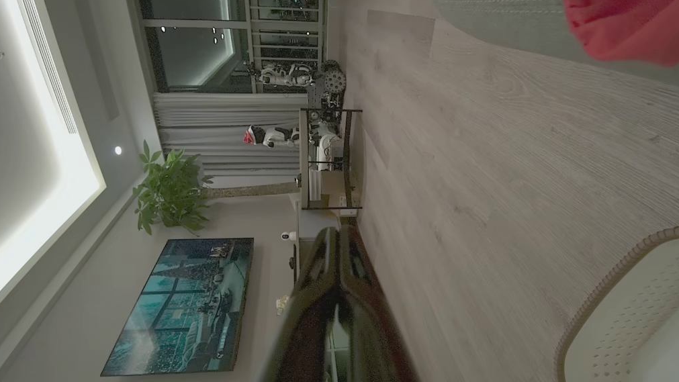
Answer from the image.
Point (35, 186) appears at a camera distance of 265.7 centimetres.
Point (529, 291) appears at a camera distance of 72.9 centimetres.
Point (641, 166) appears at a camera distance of 47.4 centimetres.
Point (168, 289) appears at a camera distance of 237.7 centimetres.
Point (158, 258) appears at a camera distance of 271.1 centimetres.
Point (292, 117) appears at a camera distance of 374.8 centimetres.
